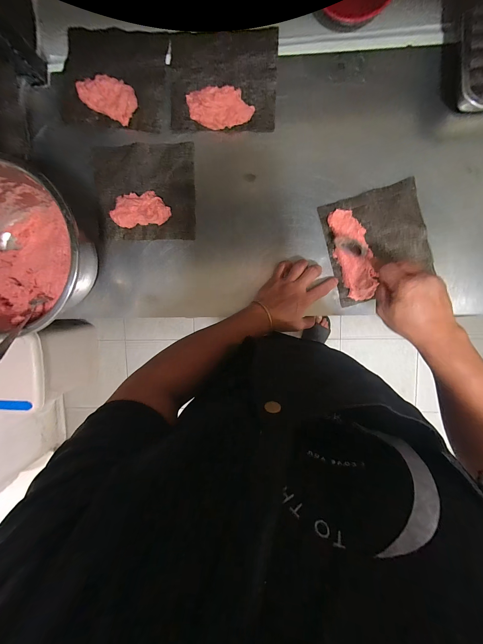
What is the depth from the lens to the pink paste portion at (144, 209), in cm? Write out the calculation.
Edge pixels: (109, 215), (170, 208)
Physical size parallel to the image plane ≈ 12.2 cm
Apparent size = √((170 − 109)² + (215 − 208)²) = 61 px
Focal length ≈ 240 px
Distance from the camera = focal length × physical size ÷ apparent size = 240 × 12.2 ÷ 61 = 48.0 cm
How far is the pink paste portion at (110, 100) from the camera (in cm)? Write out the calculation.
Edge pixels: (76, 81), (135, 111)
Physical size parallel to the image plane ≈ 12.5 cm
Apparent size = √((135 − 76)² + (111 − 81)²) = 66 px
Distance from the camera = focal length × physical size ÷ apparent size = 240 × 12.5 ÷ 66 = 45.5 cm
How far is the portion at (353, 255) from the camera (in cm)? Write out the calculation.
Edge pixels: (338, 208), (366, 300)
Physical size parallel to the image plane ≈ 18.4 cm
Apparent size = √((366 − 338)² + (300 − 208)²) = 96 px
Distance from the camera = focal length × physical size ÷ apparent size = 240 × 18.4 ÷ 96 = 46.0 cm
